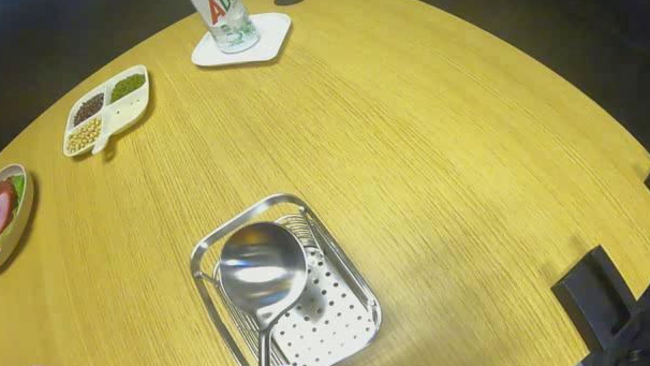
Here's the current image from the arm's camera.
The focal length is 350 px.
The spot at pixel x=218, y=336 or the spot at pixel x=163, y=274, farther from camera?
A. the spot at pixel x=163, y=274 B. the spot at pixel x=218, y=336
A
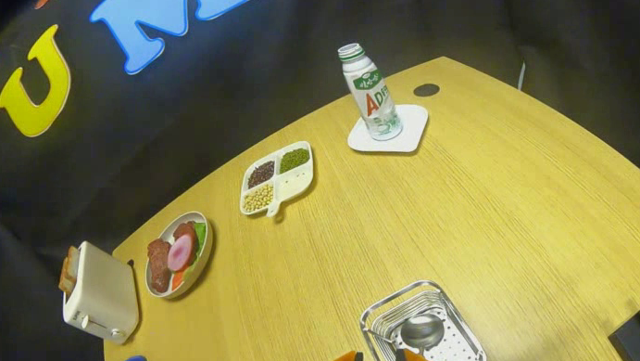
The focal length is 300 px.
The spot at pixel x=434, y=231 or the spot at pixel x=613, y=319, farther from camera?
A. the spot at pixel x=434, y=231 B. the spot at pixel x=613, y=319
A
